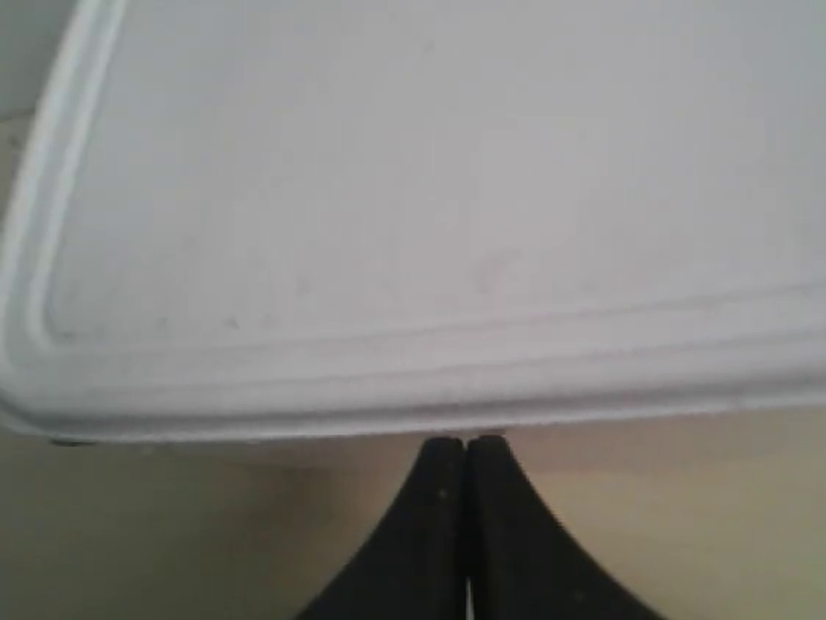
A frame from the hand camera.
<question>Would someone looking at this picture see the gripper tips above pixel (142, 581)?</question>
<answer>Yes.</answer>
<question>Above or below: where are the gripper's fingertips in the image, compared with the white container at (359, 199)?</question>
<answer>Below.</answer>
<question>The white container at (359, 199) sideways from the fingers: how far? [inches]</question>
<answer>Left by 0.8 inches.</answer>
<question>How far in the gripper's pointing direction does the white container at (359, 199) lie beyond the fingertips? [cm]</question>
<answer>3.6 centimetres.</answer>
